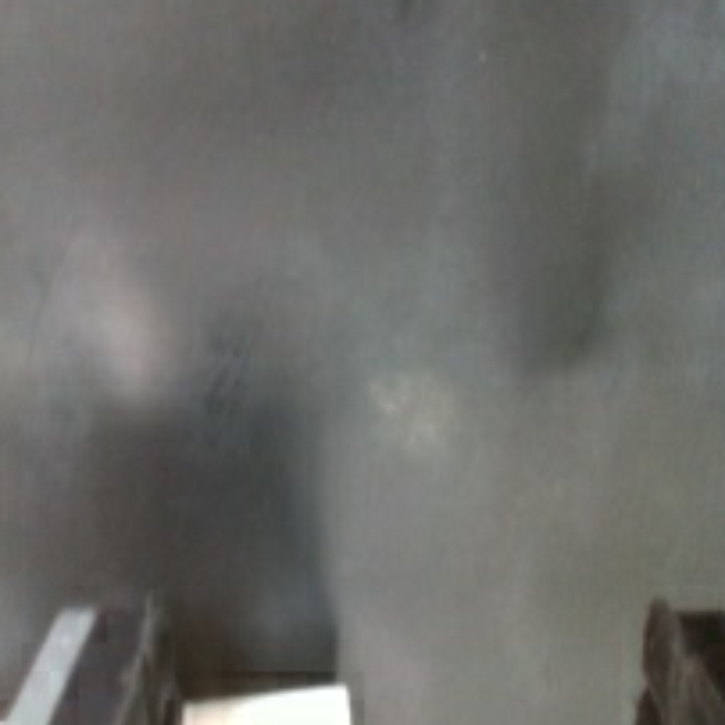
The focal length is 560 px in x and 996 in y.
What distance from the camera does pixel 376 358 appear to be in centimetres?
9.1

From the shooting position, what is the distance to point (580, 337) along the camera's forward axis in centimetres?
9.6

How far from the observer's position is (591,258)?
0.092 m

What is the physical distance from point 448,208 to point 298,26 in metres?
0.027

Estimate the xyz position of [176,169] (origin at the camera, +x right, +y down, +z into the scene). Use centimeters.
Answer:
(-2.6, -1.5, 7.8)

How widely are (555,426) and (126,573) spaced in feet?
0.245

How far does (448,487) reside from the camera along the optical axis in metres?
0.100

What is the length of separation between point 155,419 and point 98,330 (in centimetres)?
1.1

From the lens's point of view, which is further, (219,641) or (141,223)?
(219,641)

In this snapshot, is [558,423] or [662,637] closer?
[662,637]

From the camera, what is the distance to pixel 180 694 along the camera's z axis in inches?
4.00

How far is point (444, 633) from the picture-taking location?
0.359 ft

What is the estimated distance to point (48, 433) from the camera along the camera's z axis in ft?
0.279

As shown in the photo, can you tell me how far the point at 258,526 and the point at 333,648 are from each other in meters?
0.021

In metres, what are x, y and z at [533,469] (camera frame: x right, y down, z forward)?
(0.031, 0.011, 0.102)

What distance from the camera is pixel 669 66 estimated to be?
0.280ft

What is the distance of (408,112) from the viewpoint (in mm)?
81

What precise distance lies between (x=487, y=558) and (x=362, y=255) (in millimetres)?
43

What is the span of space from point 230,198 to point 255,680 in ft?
0.171

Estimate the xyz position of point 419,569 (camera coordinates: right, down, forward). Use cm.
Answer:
(1.1, 2.2, 10.4)

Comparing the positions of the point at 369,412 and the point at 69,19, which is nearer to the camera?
the point at 69,19
